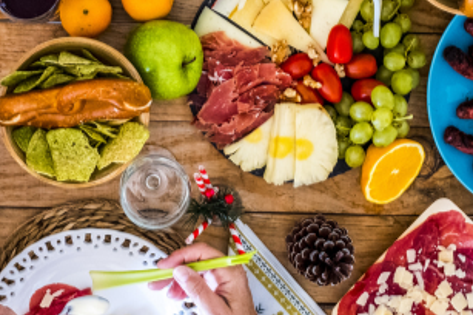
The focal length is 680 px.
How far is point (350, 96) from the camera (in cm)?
80.8
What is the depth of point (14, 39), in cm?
81.4
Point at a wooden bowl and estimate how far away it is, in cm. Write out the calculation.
Position in the image: (105, 59)
Edges: (63, 187), (83, 39)
Size in the image = √((83 - 63)² + (187 - 39)²) = 149 px
True size ≈ 16.4 cm
Depth = focal length · true size / size in the image = 680 · 16.4 / 149 = 74.8 cm
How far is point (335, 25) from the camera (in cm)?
80.1
